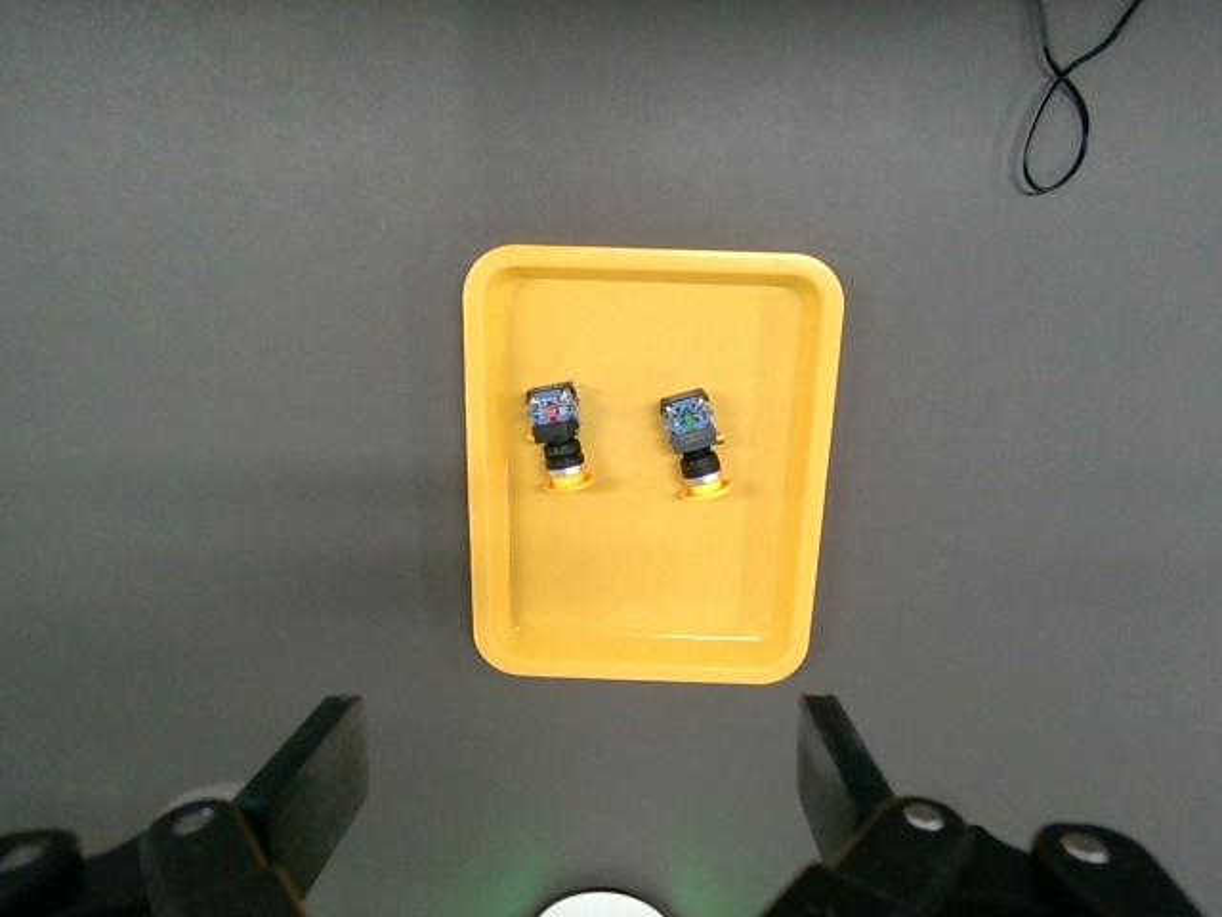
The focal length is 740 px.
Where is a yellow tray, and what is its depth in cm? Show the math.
Pixel: (617, 577)
Edge pixels: (641, 679), (655, 251)
Size in the image = √((655 - 641)² + (679 - 251)²) = 428 px
Physical size ≈ 33.4 cm
Distance from the camera = focal length · physical size / size in the image = 740 · 33.4 / 428 = 57.7 cm
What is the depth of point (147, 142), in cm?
52.3
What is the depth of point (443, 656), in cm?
62.4
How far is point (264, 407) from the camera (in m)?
0.572
